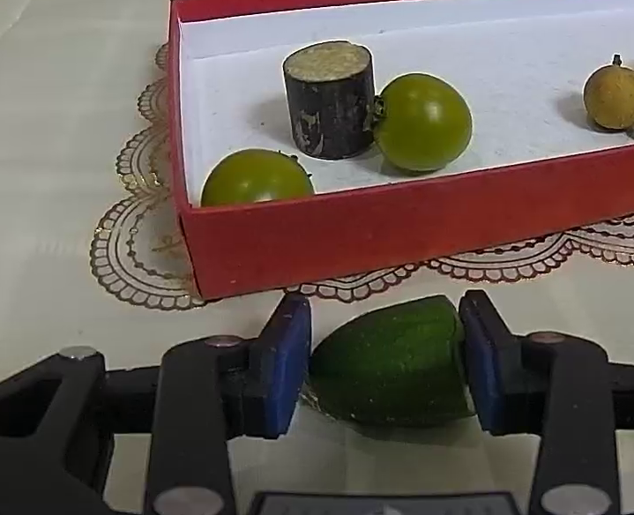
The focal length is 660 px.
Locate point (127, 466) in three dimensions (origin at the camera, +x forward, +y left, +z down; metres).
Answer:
(0.152, 0.047, 0.052)

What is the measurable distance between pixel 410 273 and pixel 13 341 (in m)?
0.12

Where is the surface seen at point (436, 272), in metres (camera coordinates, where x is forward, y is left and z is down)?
(0.205, -0.037, 0.005)

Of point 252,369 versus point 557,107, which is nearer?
point 252,369

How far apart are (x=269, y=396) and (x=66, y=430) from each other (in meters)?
0.04

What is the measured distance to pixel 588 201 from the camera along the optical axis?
20.5 cm

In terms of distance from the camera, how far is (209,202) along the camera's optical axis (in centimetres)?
19.3

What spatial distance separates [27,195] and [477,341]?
0.635 ft

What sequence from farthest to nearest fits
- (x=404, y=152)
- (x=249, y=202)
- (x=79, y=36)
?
(x=79, y=36), (x=404, y=152), (x=249, y=202)

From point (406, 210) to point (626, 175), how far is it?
7.7 cm

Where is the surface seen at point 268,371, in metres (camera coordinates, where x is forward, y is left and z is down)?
(0.108, 0.008, 0.019)

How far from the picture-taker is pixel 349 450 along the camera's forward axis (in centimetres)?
15.5

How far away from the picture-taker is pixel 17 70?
1.095ft

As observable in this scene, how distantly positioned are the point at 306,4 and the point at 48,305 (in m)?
0.21

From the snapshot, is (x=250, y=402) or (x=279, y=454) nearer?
(x=250, y=402)

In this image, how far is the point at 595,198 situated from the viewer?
0.20m

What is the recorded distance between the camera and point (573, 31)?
1.115 ft

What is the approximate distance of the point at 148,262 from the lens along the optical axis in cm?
21.5

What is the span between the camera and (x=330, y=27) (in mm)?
336

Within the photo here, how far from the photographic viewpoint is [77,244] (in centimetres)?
22.2

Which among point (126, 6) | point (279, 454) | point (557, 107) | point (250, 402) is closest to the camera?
point (250, 402)

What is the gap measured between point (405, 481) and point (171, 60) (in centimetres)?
19.5

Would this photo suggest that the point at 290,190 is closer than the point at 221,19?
Yes
